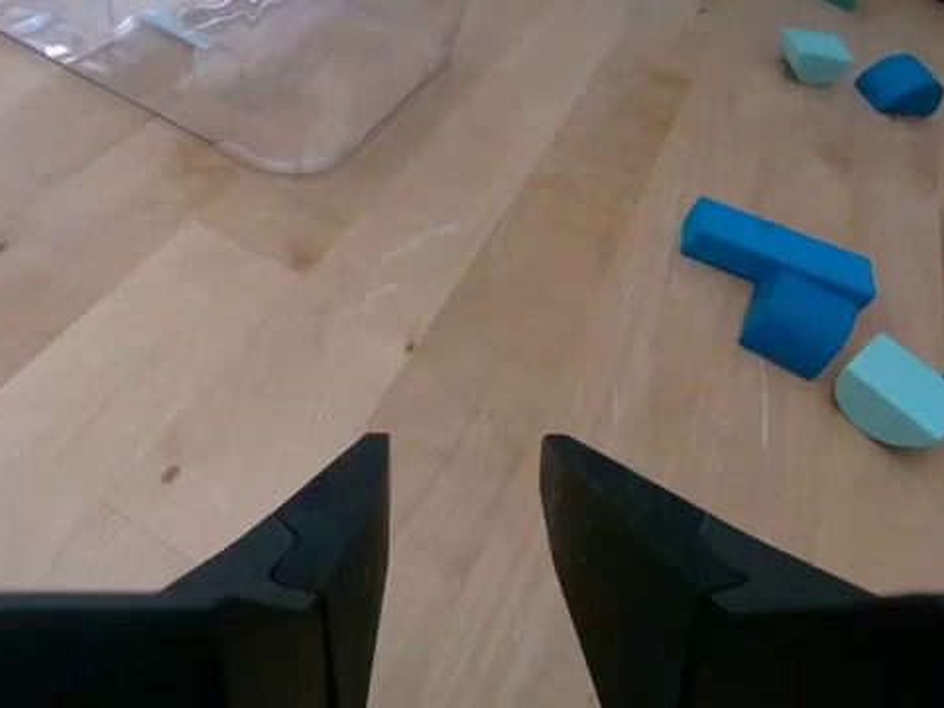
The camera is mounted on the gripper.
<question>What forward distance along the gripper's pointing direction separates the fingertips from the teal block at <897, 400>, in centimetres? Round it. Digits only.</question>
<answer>10</answer>
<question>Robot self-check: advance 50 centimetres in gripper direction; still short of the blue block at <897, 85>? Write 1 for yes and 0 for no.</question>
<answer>0</answer>
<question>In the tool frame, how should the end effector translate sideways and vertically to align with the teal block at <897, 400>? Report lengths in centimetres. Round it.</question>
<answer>right: 16, down: 3</answer>
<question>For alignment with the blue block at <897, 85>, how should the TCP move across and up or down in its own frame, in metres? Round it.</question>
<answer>right: 0.27, up: 0.08</answer>
